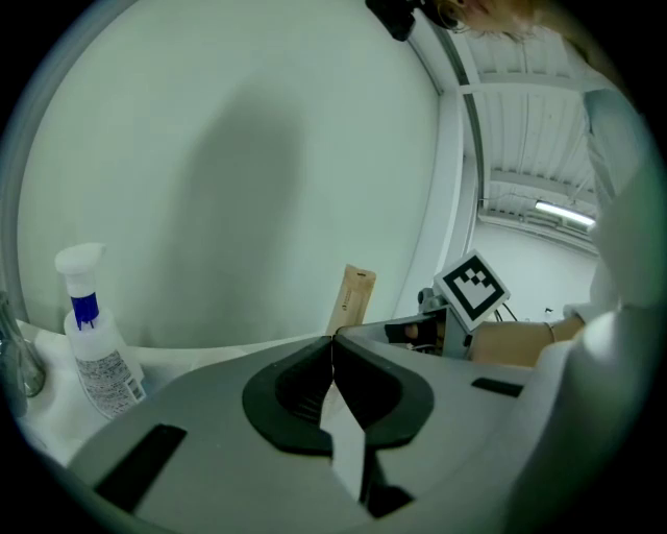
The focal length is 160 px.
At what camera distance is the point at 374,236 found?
570 millimetres

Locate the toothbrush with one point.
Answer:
[353,298]

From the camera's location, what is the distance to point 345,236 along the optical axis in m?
0.470

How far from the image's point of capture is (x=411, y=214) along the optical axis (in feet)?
2.423

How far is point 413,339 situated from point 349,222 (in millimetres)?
381

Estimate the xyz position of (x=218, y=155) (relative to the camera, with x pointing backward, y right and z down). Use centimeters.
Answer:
(-21.2, -20.5, -19.5)

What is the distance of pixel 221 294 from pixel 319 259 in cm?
25.2

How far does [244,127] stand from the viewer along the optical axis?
0.222 m

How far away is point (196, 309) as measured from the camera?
0.813 ft

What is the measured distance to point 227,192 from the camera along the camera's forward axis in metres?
0.243

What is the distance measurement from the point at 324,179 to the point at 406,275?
2.515 feet

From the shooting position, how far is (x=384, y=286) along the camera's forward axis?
73.4cm

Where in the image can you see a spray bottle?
(93, 344)

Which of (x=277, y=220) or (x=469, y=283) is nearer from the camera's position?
(x=469, y=283)

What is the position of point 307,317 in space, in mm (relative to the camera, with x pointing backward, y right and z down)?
(-448, -73, 158)

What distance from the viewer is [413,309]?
87.3cm

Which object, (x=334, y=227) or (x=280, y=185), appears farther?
(x=334, y=227)

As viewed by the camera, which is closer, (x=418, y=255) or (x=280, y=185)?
(x=280, y=185)

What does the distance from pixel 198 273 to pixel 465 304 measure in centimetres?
39.4
